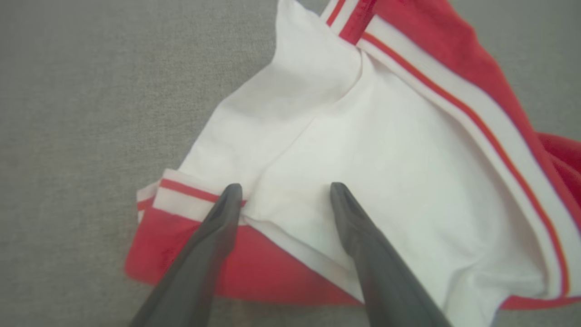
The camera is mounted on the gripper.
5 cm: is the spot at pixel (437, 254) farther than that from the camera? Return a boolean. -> true
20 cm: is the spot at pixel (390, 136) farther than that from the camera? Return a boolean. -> false
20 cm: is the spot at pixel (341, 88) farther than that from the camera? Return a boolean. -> false
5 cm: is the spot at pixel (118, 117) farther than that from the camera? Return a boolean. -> true
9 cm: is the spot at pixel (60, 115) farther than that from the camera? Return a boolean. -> true
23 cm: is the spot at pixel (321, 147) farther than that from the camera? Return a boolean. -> false
